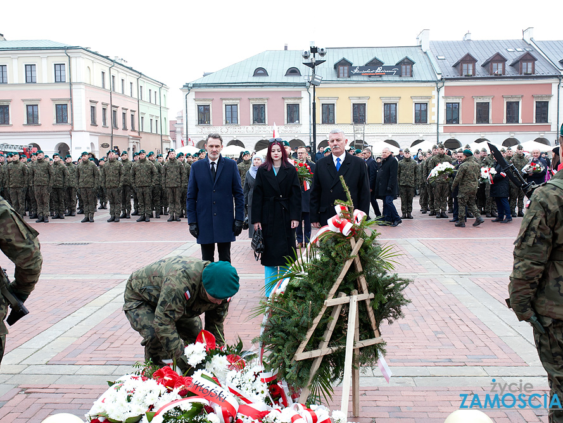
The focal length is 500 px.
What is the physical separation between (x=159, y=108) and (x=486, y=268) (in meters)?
62.7

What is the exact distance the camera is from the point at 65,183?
17355 mm

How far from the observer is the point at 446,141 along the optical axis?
45415 mm

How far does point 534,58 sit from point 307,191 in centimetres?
4206

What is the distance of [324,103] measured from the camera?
148ft

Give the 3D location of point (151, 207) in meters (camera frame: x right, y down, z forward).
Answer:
(-4.29, -0.15, 16.61)

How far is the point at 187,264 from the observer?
3.61 m

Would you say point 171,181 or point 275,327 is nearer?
point 275,327

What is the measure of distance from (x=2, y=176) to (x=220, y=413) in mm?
16996

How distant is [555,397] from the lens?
2886mm

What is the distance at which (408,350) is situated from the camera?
4766 millimetres

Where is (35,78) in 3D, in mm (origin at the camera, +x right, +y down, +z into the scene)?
(-23060, -12422, 47205)

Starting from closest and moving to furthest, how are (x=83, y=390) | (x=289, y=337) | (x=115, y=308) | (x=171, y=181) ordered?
(x=289, y=337), (x=83, y=390), (x=115, y=308), (x=171, y=181)

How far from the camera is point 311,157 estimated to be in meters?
20.0

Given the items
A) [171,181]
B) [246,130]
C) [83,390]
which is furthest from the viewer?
[246,130]

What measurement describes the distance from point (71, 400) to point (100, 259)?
19.8 feet

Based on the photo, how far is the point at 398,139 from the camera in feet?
149

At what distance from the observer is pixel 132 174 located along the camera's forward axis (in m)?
16.3

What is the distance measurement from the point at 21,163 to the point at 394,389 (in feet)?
53.6

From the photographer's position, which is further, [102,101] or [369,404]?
[102,101]

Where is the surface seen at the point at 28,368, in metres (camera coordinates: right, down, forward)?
(-2.24, 1.38, 4.45)

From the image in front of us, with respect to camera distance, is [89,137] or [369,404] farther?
[89,137]

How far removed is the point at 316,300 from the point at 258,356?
22.7 inches
